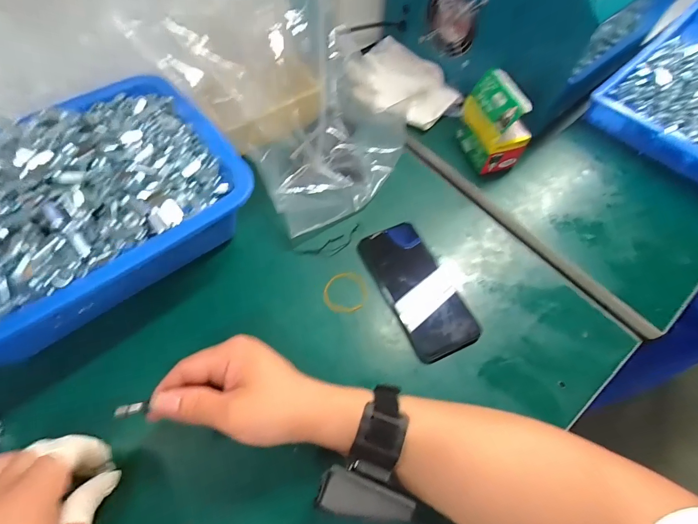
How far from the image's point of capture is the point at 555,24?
41.4 centimetres

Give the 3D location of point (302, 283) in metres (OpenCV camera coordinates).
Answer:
(-0.052, 0.024, 0.419)

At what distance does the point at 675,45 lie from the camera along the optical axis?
0.60 m

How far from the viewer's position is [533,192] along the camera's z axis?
0.49 m

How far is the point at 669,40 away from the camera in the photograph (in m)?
0.61

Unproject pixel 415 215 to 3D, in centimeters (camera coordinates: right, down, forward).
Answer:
(8.1, -5.6, 45.4)

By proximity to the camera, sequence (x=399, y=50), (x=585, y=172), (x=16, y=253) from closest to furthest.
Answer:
(x=16, y=253), (x=585, y=172), (x=399, y=50)

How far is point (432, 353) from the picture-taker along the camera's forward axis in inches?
14.60

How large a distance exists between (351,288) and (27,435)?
32.1 centimetres

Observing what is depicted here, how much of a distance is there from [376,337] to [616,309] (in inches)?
10.72

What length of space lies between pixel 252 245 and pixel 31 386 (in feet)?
0.79

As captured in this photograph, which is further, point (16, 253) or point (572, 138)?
point (572, 138)

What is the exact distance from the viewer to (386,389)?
0.31 meters

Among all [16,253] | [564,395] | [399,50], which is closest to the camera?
[16,253]

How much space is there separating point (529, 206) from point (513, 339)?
0.594 feet

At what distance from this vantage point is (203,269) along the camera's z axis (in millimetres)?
413

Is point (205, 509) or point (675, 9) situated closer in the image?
point (205, 509)

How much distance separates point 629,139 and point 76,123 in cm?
69.5

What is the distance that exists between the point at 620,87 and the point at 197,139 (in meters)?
0.59

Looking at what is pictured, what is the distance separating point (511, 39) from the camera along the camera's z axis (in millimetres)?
459

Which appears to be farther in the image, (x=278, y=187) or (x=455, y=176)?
(x=455, y=176)

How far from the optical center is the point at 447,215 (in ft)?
1.51

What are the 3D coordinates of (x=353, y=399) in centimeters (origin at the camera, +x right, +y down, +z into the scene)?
(0.3, 10.8, 29.3)
